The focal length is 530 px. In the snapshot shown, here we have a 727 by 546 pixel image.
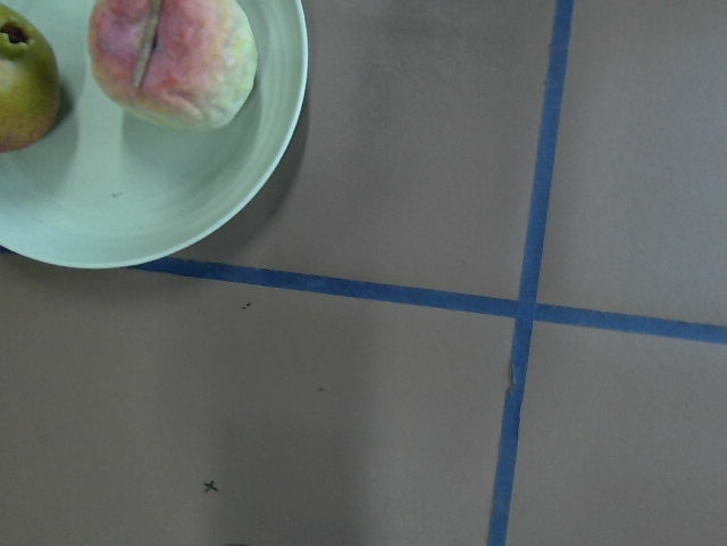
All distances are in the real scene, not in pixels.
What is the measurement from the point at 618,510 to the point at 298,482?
0.18 meters

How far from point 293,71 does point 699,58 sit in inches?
9.04

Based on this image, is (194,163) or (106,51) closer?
(106,51)

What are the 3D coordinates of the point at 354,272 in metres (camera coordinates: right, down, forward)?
(-0.006, 0.001, 0.304)

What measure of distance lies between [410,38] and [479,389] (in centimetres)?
20.6

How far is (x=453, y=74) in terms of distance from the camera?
304 millimetres

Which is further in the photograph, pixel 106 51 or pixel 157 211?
pixel 157 211

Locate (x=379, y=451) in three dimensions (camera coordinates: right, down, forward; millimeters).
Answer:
(9, 103, 301)

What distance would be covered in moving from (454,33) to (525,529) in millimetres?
286

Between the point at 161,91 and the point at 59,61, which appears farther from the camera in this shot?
the point at 59,61

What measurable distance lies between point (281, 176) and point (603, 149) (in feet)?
0.61

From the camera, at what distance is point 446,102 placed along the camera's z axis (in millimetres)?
303

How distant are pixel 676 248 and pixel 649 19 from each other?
0.13 metres

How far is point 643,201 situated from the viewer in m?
0.30

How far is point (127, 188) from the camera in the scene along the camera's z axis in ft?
1.00

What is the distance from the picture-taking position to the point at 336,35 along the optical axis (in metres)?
0.31

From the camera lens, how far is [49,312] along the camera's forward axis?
0.31 m

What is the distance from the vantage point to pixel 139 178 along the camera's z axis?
30.4cm

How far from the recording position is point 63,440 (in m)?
0.31

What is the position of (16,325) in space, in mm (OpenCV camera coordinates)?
(-207, 33, 312)

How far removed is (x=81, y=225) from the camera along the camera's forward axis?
30.0cm
